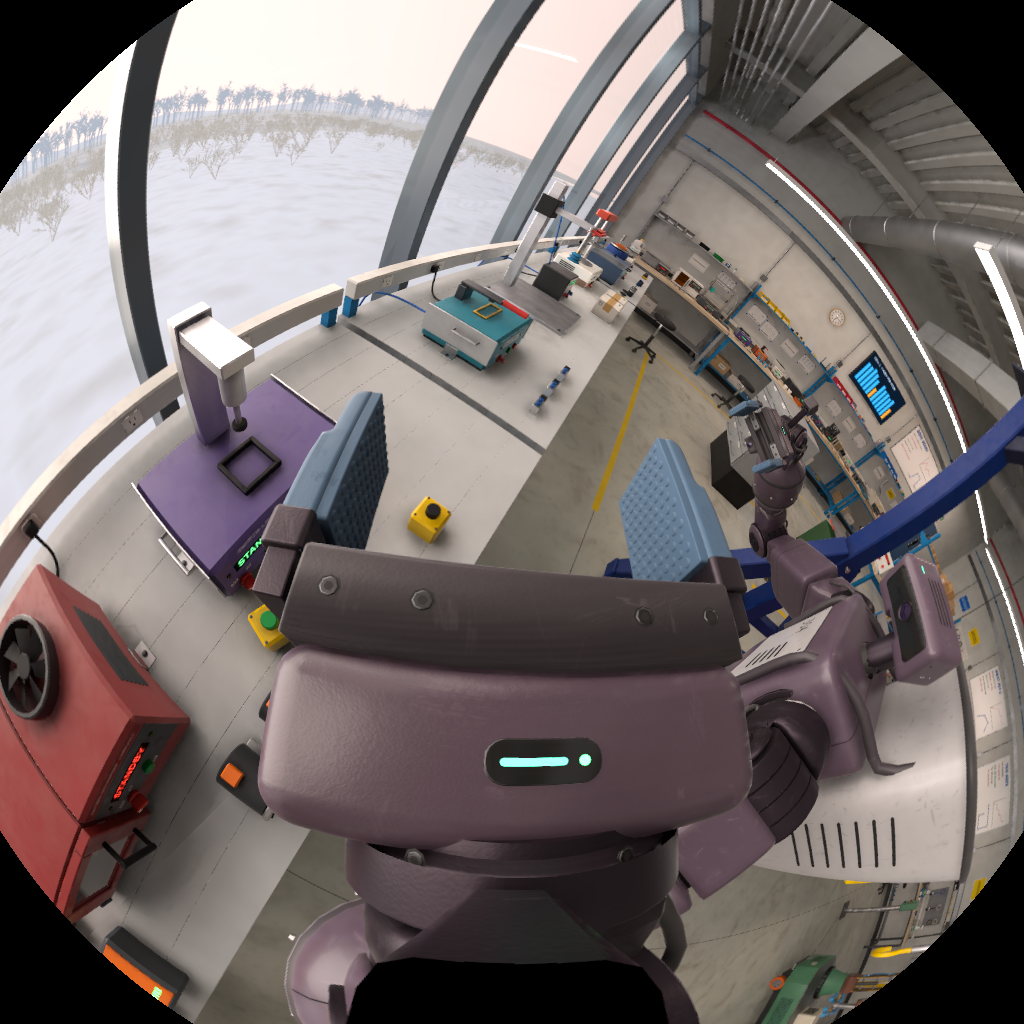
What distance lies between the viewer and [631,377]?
3507mm

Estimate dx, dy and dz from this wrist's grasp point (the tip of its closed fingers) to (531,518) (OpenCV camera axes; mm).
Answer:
(104, 57, 1832)

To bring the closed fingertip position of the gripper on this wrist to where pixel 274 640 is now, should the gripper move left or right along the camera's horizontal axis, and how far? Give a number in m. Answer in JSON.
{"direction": "left", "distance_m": 0.350}

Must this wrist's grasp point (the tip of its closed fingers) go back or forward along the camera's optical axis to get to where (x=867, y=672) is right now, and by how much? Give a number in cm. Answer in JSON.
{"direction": "forward", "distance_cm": 14.1}

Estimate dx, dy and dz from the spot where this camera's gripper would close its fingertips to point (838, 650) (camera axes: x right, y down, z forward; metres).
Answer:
(0.352, 0.172, 0.131)

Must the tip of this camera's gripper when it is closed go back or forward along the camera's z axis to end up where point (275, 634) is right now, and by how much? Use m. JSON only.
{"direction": "forward", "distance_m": 0.306}

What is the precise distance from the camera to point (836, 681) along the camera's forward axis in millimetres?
234

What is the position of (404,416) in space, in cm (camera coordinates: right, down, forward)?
(-25.5, -22.7, 81.7)

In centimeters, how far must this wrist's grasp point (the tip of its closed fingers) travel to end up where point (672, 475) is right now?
5.5

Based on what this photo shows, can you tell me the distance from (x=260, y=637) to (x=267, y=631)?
0.60 inches

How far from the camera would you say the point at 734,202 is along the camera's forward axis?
3165 mm

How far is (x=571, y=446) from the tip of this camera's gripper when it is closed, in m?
2.376

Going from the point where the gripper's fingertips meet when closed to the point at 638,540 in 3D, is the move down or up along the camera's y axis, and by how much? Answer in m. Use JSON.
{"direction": "down", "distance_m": 0.032}

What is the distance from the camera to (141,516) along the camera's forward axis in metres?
0.430

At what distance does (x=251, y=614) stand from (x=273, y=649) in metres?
0.064

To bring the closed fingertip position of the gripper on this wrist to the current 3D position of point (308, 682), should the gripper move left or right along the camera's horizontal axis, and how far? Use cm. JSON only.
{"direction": "left", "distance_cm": 3.4}

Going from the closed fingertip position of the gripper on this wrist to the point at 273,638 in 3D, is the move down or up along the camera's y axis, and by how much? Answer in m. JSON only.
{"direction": "down", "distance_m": 0.207}

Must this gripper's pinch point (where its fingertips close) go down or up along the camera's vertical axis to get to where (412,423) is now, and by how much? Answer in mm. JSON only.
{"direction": "up", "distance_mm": 187}

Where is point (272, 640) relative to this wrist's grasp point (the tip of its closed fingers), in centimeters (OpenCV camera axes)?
(-35.2, 21.0, 30.0)

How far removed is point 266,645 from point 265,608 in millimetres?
57
